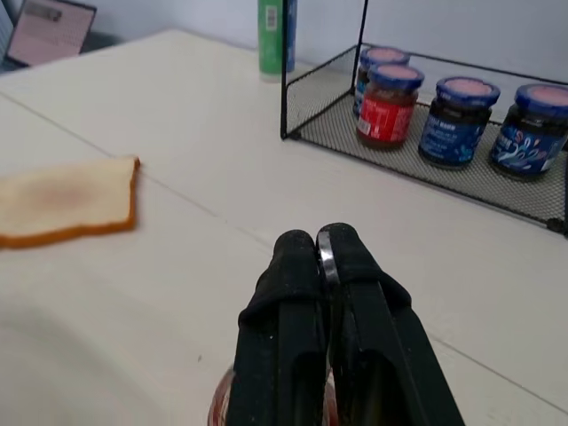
Operator: Of the paler slice located at (62, 200) and the spot at pixel (270, 145), which has the smaller depth?
Robot: The paler slice located at (62, 200).
Operator: How far is the spot at pixel (498, 144) from where the picture was taken?
Robot: 14.2 inches.
Operator: camera to the spot at pixel (210, 316) distance pls
Robot: 9.3 inches.
Operator: Depth comparison between the spot at pixel (357, 41) and the spot at pixel (436, 114): which is farther?
Robot: The spot at pixel (357, 41).
Operator: Taking depth into account, what's the distance between the spot at pixel (128, 392) and the spot at pixel (357, 41)?
Robot: 21.4 inches.
Operator: quick check: the spot at pixel (128, 392) or the spot at pixel (337, 157) closer to cam?
Robot: The spot at pixel (128, 392).
Operator: Distance of the spot at pixel (210, 316) relative to the paler slice located at (62, 200)?
Robot: 7.1 inches.
Operator: How far is the spot at pixel (498, 144) away from the spot at pixel (436, 114)?
Robot: 3.0 inches.
